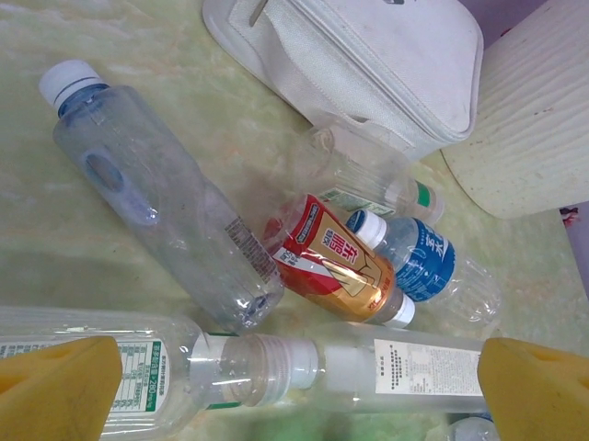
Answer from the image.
[request] how far the white cap located at <277, 371> from gripper fingers
[reply] ~12.7cm
